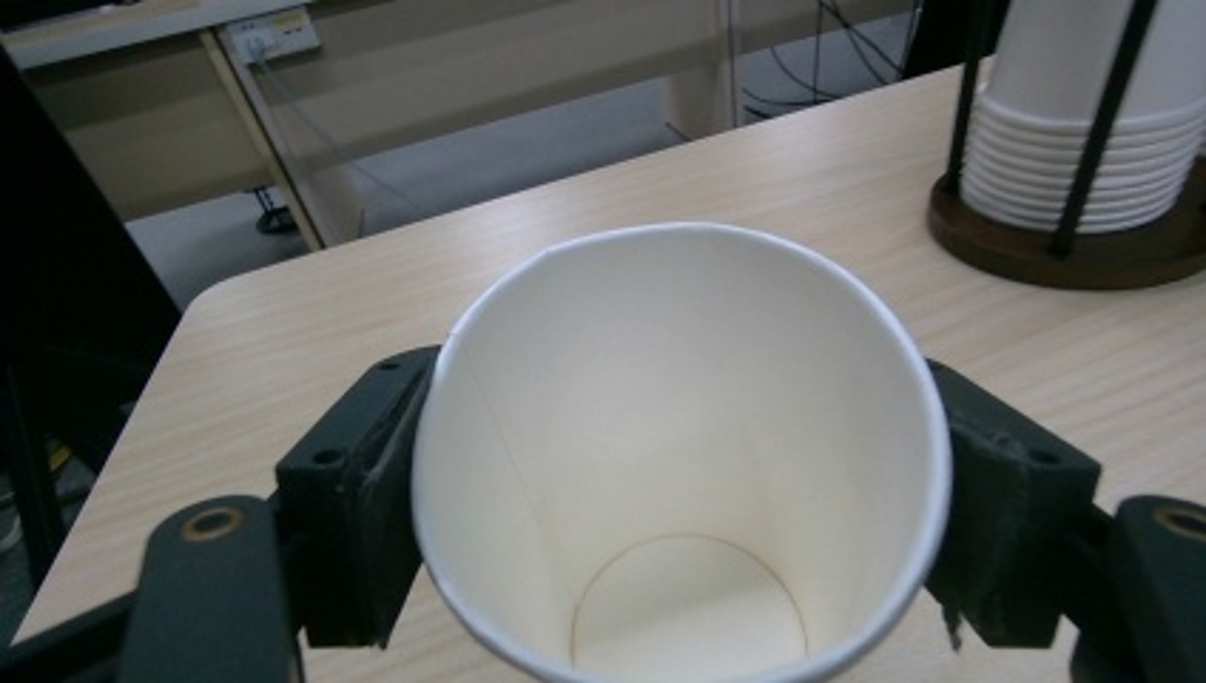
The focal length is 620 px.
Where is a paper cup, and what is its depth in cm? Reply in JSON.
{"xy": [684, 456], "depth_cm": 12.2}
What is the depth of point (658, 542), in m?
0.148
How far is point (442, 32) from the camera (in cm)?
137.0
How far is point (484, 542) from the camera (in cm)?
8.6
